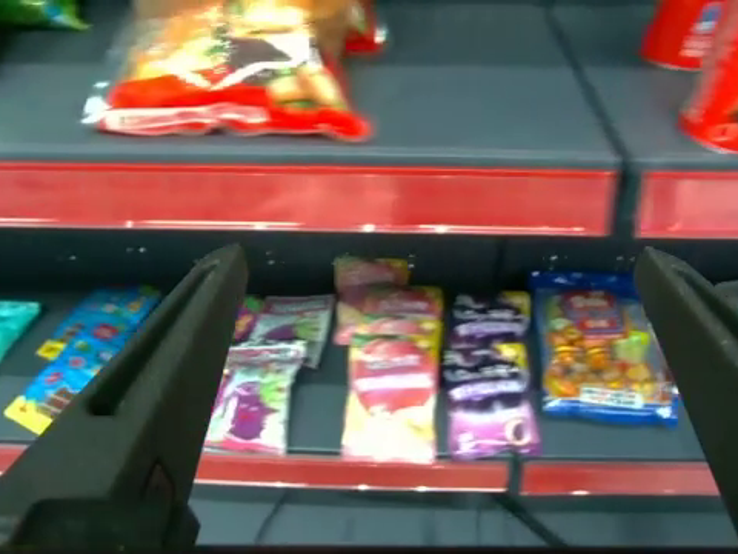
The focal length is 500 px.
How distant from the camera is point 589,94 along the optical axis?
0.367 m

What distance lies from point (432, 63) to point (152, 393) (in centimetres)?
39.0

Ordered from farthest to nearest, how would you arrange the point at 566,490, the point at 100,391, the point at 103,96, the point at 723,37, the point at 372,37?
the point at 566,490 > the point at 372,37 > the point at 103,96 > the point at 723,37 > the point at 100,391

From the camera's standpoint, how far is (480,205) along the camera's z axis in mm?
305

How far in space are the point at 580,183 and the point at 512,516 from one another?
79.5cm

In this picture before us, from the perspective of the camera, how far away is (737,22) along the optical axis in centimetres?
27.3

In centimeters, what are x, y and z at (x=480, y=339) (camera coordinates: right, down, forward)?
(15.5, 8.8, 69.7)

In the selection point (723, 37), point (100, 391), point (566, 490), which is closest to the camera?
point (100, 391)

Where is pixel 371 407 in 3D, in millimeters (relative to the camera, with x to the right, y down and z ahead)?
(4, 163, 635)

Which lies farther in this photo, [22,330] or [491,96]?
[22,330]

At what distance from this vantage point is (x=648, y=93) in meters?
0.364

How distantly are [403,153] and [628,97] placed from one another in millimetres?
181

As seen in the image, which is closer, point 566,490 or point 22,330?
point 566,490

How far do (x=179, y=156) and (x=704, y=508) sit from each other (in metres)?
1.058

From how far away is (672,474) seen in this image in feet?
1.893

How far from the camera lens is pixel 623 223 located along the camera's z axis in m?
0.306

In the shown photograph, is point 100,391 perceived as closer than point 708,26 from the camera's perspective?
Yes

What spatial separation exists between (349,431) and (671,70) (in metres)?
0.499

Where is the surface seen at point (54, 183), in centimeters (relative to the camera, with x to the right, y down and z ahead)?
(-19.3, -5.7, 33.1)

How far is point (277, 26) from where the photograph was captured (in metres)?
0.318

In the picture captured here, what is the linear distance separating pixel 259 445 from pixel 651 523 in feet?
2.430

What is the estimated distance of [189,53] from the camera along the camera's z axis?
328 millimetres

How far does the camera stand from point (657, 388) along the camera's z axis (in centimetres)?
61.3
